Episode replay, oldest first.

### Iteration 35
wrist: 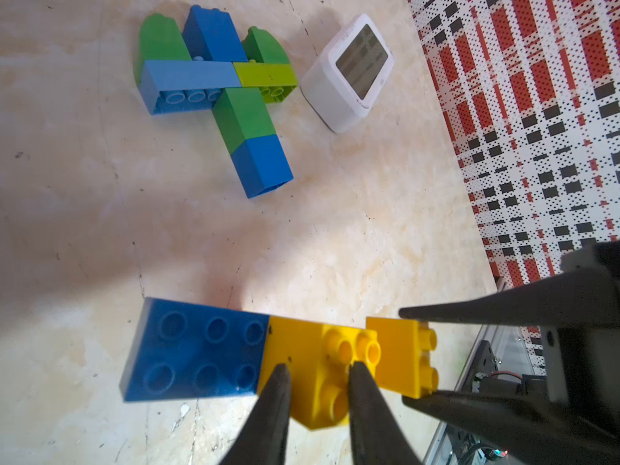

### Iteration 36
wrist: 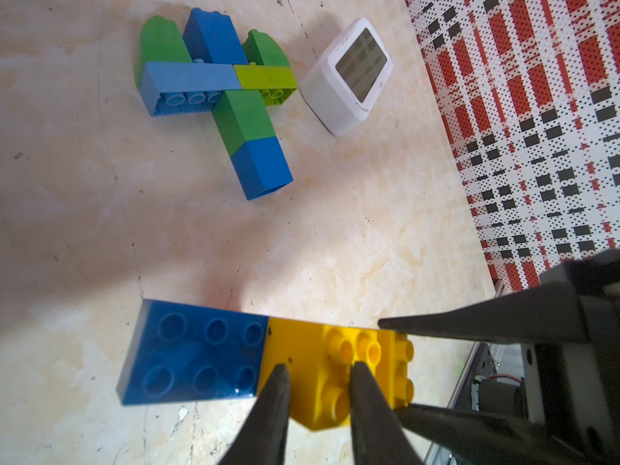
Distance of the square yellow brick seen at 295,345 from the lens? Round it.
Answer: About 10 centimeters.
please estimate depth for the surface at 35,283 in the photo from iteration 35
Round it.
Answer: About 15 centimeters.
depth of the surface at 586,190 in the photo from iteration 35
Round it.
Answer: About 47 centimeters.
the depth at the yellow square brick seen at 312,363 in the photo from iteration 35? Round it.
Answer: About 9 centimeters.
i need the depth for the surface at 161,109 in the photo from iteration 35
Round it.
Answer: About 20 centimeters.
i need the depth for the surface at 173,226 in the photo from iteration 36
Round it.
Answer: About 19 centimeters.
